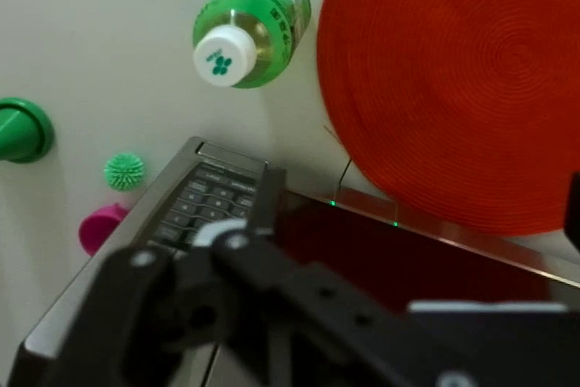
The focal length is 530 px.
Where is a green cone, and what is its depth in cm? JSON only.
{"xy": [16, 133], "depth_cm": 50.0}
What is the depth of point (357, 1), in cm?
47.0
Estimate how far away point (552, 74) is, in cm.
48.7
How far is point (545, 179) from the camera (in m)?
0.52
